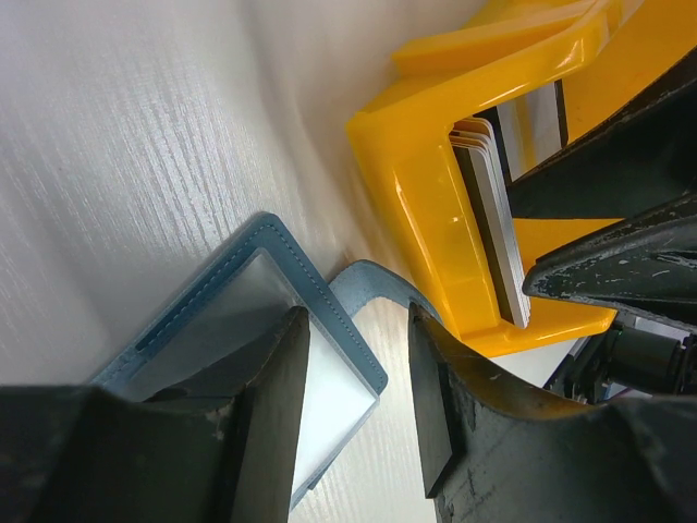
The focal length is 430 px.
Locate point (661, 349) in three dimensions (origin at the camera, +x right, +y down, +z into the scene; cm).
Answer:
(30.3, 8.6, 41.4)

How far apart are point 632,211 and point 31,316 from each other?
0.192 metres

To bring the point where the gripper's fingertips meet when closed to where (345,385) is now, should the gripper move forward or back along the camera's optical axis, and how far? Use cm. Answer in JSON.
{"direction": "forward", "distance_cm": 3.4}

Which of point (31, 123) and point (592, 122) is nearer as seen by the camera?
point (31, 123)

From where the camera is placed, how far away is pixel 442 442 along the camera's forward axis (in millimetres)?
85

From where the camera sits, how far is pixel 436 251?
15.1 cm

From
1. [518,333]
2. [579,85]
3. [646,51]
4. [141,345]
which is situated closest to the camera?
[141,345]

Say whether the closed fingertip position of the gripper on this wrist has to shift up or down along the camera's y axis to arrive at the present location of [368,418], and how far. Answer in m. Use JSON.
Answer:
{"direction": "down", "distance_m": 0.055}

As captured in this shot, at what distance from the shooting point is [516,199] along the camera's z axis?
0.519 feet

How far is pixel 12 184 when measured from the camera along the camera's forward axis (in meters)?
0.094

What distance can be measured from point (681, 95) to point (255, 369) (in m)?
0.145

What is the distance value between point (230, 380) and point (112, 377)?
0.182 feet

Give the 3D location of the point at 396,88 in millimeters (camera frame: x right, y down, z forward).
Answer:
(15, -61, 150)

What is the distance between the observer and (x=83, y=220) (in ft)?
0.343

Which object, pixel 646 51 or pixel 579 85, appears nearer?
pixel 646 51

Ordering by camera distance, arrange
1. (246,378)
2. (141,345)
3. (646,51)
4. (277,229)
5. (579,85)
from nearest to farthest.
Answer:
1. (246,378)
2. (141,345)
3. (277,229)
4. (646,51)
5. (579,85)

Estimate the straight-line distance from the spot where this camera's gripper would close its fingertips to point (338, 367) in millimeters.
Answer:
39

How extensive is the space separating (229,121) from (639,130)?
5.06 inches

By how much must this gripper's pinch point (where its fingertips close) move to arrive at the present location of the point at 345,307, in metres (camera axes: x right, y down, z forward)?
(-0.004, -0.001, 0.024)

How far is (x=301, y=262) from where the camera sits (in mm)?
152

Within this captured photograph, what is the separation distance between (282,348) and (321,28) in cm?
10.7

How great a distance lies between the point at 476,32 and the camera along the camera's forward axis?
142 millimetres

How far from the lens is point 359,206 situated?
0.170 meters

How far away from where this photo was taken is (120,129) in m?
0.107

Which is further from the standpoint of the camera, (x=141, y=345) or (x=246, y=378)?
(x=141, y=345)

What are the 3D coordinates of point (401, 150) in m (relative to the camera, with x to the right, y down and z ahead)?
(0.014, -0.034, 0.128)

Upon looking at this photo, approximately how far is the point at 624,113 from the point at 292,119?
0.109 meters
